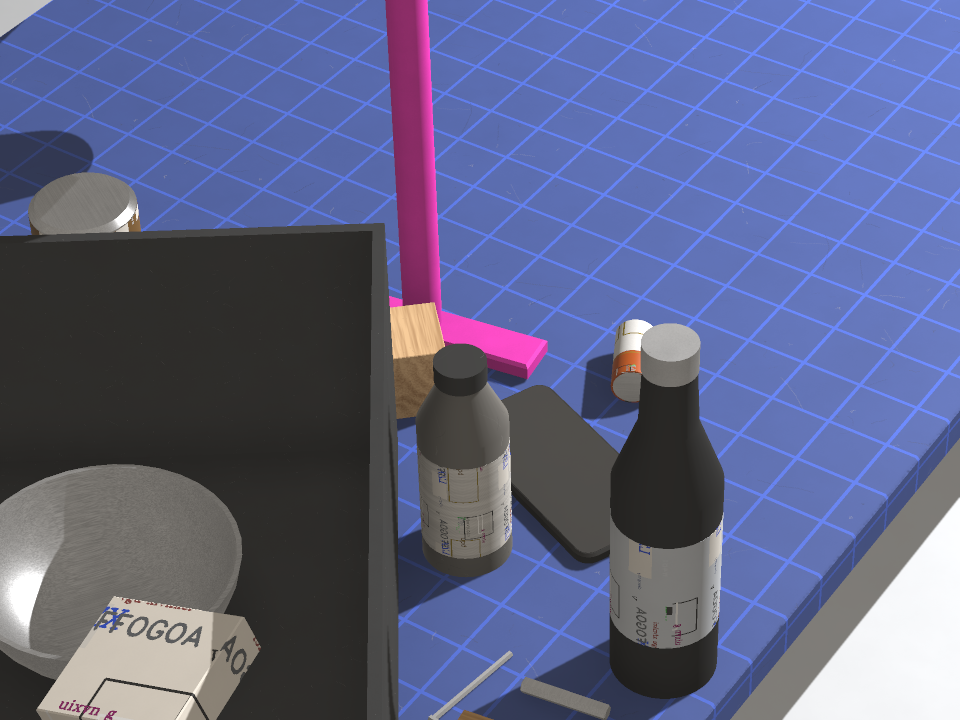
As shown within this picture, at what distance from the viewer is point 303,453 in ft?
5.529

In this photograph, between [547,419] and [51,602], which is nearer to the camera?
[51,602]

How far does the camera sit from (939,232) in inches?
72.38

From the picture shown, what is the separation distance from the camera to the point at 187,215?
1874mm

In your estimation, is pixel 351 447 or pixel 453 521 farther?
pixel 351 447

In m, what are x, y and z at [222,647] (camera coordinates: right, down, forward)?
(-0.132, 0.147, 1.422)

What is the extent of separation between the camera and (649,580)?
57.96 inches

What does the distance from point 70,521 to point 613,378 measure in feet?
1.128

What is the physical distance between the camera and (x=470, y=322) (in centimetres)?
176.2

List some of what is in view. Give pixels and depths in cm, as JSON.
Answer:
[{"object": "phone", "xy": [561, 471], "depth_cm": 165.9}, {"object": "bottle", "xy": [464, 467], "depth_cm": 154.9}]

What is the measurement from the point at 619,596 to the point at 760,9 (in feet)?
2.241

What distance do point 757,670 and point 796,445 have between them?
0.576ft

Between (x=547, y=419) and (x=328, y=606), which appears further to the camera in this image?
(x=547, y=419)

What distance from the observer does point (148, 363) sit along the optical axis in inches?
64.50

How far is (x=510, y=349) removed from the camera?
1.740 meters

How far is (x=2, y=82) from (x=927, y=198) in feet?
2.176

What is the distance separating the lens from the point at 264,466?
1677 millimetres

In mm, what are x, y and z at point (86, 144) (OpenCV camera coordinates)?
(-274, -150, 1939)
